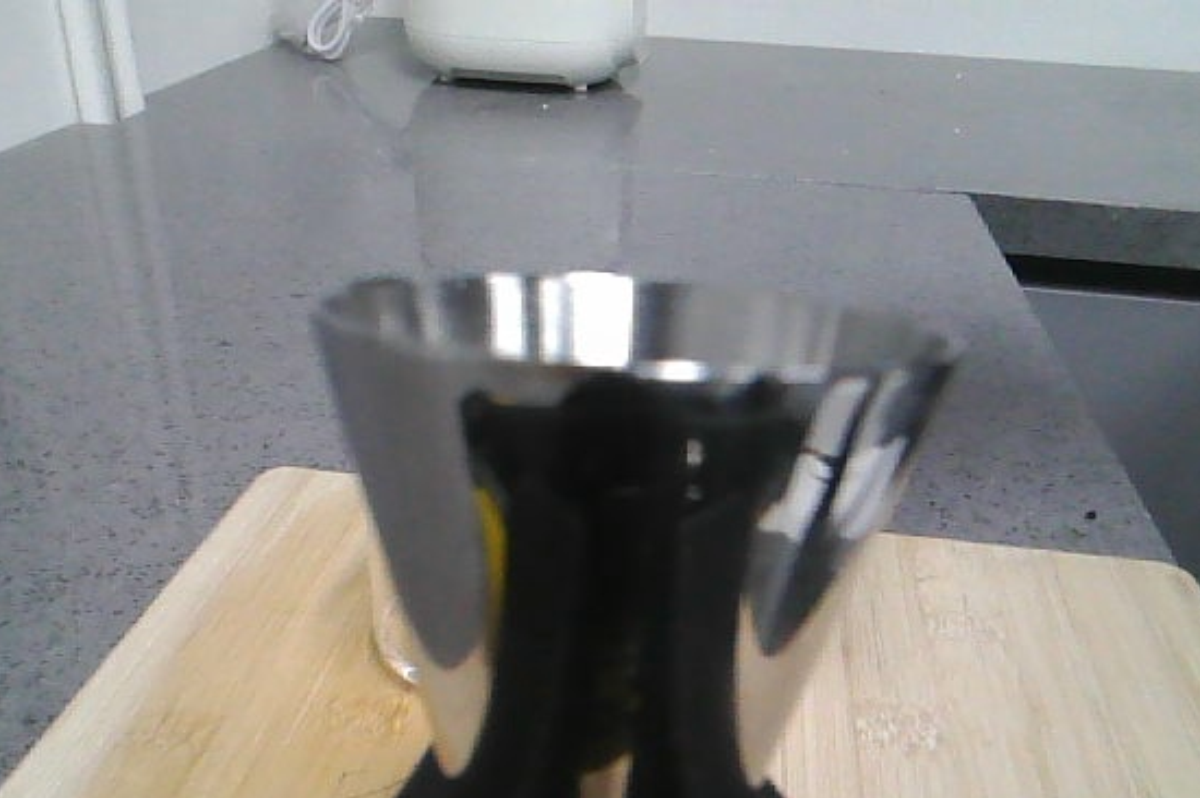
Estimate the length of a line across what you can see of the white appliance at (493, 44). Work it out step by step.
True size ≈ 20.5 cm
Endpoints: (411, 44), (640, 44)
Size in pixels = 640 − 411 = 229 px
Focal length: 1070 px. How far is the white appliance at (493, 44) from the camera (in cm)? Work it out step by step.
Distance from the camera = focal length × true size / size in pixels = 1070 × 20.5 / 229 = 95.8 cm
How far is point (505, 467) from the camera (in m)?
0.063
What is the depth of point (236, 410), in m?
0.414
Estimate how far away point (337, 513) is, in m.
0.320
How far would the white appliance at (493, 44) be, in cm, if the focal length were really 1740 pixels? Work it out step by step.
Distance from the camera = focal length × true size / size in pixels = 1740 × 20.5 / 229 = 155.8 cm
